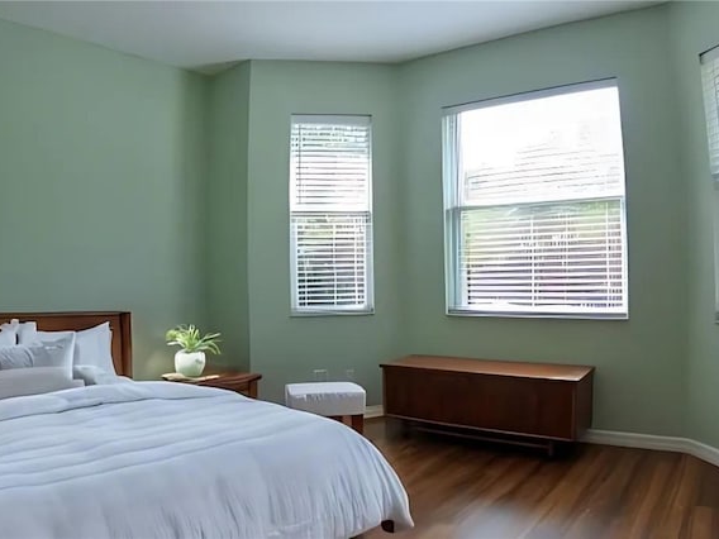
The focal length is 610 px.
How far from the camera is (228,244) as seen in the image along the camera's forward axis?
16.4 feet

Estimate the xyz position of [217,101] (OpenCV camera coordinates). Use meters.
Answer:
(-1.20, -1.42, 5.13)

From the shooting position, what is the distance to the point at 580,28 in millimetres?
4237

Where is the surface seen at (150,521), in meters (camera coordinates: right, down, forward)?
(-0.64, 0.77, 1.86)

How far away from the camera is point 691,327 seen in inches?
152

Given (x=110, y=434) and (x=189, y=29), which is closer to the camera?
(x=110, y=434)

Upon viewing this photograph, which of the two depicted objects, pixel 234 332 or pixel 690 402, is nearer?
pixel 690 402

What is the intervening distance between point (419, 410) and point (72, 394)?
7.60 ft

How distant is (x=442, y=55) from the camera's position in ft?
15.8

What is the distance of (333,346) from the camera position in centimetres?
491

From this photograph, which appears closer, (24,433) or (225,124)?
(24,433)

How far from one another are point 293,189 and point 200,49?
1.26 m

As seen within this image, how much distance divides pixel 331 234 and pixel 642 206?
7.62 feet

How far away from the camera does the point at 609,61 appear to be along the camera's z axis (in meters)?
4.13

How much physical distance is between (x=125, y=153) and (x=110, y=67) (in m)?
0.64

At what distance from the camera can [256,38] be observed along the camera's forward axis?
442 centimetres

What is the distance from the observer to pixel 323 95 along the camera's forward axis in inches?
194

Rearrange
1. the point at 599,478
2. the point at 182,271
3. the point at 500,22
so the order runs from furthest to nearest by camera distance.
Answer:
1. the point at 182,271
2. the point at 500,22
3. the point at 599,478

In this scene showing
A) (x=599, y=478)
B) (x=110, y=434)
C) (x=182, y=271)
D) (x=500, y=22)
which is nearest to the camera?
(x=110, y=434)

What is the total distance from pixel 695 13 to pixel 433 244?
2.30 metres

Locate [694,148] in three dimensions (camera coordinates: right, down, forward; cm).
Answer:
(209, -75, 380)

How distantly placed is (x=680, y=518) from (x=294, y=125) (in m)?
3.73

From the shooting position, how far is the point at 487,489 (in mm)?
3319
